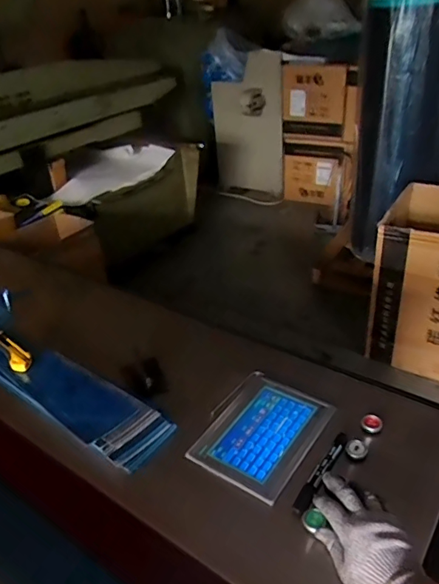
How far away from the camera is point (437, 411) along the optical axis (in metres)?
0.727

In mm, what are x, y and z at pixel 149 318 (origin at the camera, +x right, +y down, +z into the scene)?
(-142, 54, 965)

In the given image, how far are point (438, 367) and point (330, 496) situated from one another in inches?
56.40

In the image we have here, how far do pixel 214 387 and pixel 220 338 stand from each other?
10.4 centimetres

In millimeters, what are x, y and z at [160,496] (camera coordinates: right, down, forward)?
(-78, 270, 618)

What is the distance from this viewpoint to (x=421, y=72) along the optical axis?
1934 millimetres

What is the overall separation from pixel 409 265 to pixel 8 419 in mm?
1375

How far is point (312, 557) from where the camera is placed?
53.6cm

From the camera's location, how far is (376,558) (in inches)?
19.09

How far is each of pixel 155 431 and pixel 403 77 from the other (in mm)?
1939

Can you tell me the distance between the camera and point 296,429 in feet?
2.266

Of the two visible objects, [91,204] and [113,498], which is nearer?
[113,498]

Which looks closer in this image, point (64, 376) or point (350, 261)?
point (64, 376)

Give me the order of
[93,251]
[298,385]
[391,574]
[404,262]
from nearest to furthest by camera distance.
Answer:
[391,574]
[298,385]
[404,262]
[93,251]

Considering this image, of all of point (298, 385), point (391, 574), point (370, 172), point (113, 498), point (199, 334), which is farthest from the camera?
point (370, 172)

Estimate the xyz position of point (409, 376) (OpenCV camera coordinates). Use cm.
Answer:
(75.8, 33.7, 187.1)

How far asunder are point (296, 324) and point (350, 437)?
1.380m

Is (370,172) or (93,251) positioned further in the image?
(370,172)

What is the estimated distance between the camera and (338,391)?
2.554 feet

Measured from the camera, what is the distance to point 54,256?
5.600 feet

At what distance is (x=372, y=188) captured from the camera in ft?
7.605

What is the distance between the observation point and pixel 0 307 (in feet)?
3.355

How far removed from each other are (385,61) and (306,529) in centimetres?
214.7
